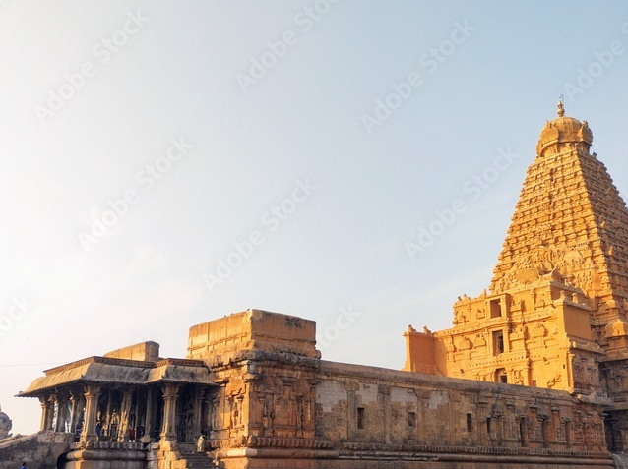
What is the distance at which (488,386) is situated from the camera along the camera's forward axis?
40.3m

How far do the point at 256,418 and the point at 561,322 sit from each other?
28287mm

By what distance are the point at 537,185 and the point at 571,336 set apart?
68.0ft

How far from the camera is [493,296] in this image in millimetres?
55363

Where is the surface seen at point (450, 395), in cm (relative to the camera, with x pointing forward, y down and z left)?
(3863, 901, -760)

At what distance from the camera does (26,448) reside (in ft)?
98.8

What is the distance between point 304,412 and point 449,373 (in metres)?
26.9

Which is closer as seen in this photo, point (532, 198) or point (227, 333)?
point (227, 333)

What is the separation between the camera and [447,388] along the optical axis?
38507 millimetres

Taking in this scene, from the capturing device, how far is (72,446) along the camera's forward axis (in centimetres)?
3068

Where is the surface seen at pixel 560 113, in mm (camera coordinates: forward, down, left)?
(71066, -12199, -24966)

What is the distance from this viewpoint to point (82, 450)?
29938mm

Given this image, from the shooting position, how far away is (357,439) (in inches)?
1337

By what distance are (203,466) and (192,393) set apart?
15.6 feet

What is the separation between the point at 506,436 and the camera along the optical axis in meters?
40.5

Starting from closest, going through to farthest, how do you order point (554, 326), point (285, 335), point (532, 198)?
point (285, 335)
point (554, 326)
point (532, 198)

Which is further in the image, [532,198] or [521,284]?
[532,198]

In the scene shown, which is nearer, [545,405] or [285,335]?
[285,335]

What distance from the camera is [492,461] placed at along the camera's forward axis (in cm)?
3879

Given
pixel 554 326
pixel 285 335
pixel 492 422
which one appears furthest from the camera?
pixel 554 326

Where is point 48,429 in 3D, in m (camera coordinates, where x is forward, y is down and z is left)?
(38.12, 10.47, 14.17)

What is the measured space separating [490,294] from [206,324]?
27.8m

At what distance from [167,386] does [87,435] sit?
399 cm
